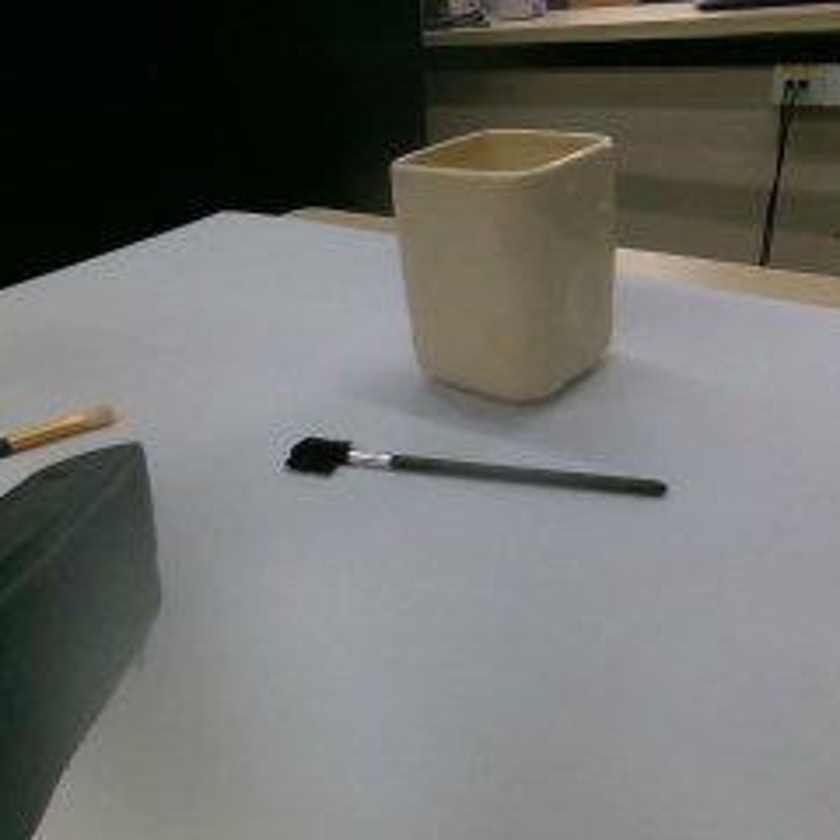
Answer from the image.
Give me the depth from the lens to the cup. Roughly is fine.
30 cm
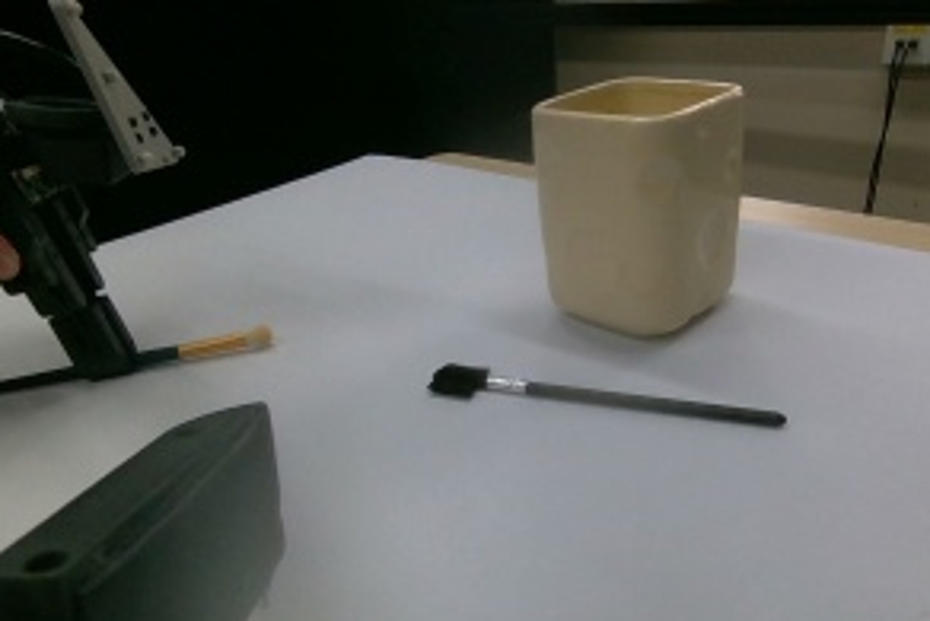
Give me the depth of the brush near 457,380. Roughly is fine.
33 cm
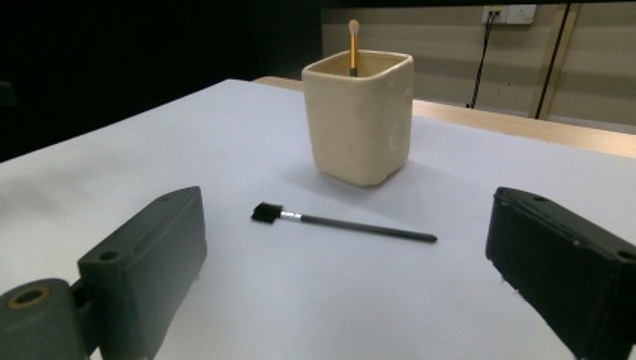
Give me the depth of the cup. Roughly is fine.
27 cm
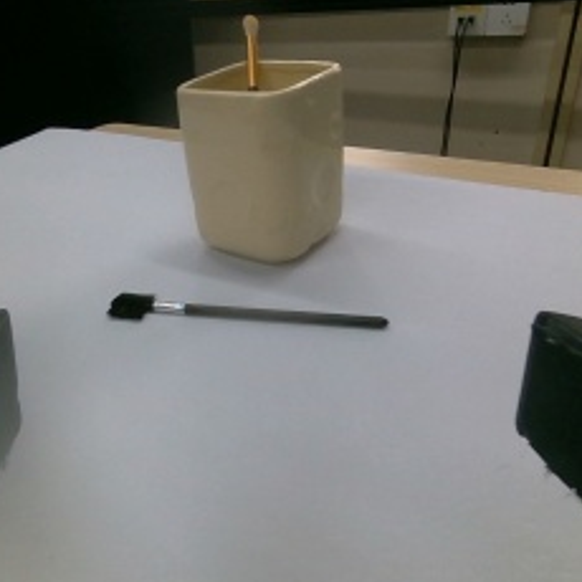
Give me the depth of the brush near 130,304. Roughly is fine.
34 cm
